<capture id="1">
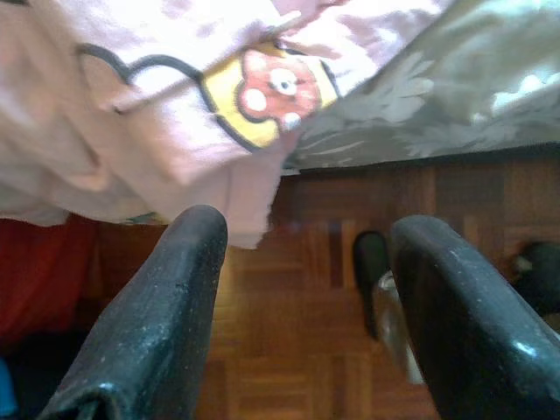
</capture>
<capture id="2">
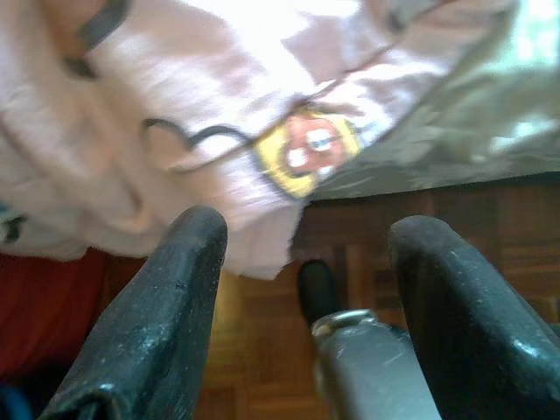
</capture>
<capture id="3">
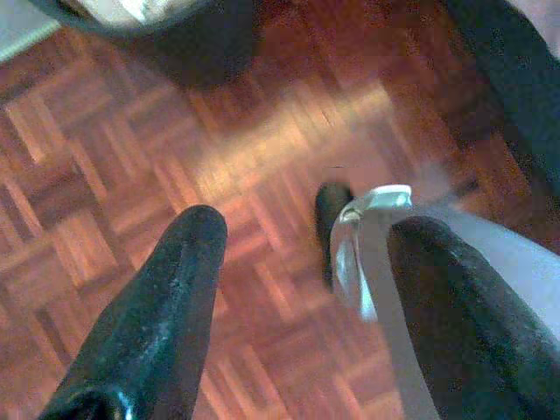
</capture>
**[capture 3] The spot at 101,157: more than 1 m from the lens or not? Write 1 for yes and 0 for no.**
0

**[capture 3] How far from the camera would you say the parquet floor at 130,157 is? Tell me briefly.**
Estimated at 0.660 m.

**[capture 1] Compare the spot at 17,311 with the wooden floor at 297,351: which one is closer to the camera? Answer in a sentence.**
The spot at 17,311 sits closer.

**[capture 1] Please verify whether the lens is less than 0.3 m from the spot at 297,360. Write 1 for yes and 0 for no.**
0

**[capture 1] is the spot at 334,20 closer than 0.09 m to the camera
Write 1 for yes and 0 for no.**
0

